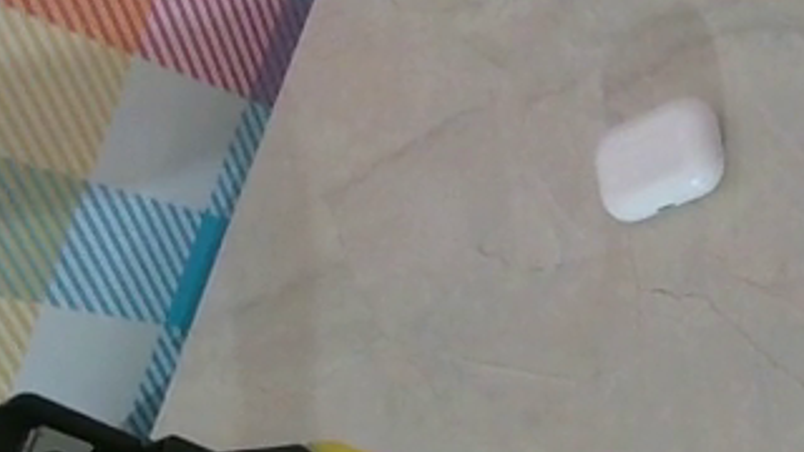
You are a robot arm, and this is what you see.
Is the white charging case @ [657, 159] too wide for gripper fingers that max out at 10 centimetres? No.
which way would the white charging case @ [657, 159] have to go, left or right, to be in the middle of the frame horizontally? left
